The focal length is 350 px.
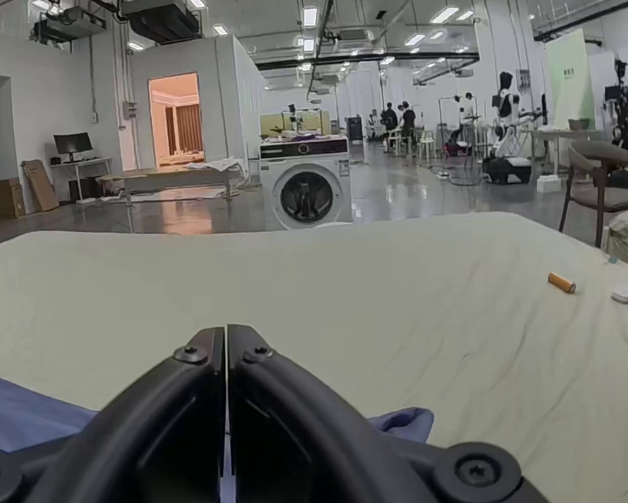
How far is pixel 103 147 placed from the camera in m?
5.907

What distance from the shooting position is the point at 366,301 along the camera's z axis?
710 millimetres

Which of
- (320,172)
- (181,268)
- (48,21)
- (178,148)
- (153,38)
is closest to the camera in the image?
(181,268)

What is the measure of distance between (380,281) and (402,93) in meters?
8.539

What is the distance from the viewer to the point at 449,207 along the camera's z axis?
12.315 ft

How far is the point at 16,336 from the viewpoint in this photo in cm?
51.2

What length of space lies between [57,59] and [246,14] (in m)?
5.147

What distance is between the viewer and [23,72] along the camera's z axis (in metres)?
3.848

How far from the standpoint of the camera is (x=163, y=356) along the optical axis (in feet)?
1.753

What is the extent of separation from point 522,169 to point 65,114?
25.726ft

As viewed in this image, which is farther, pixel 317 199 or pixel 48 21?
pixel 48 21

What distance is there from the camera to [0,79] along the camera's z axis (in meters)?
3.496

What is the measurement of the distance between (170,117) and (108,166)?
5.961 ft

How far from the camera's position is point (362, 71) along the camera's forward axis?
799.1 cm

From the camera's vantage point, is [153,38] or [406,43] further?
[406,43]

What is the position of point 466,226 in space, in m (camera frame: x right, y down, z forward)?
(0.506, -0.061, 1.115)

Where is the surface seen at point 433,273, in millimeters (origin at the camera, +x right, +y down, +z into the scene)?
(279, 59, 806)

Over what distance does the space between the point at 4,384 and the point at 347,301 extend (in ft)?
2.093

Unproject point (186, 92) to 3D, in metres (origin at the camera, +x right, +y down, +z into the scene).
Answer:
(-2.708, -3.433, 6.746)

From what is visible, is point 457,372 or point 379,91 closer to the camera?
point 457,372

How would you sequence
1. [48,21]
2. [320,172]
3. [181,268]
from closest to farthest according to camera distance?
[181,268], [320,172], [48,21]

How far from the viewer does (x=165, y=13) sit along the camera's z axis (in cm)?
472.5

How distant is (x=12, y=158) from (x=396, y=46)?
9158 mm
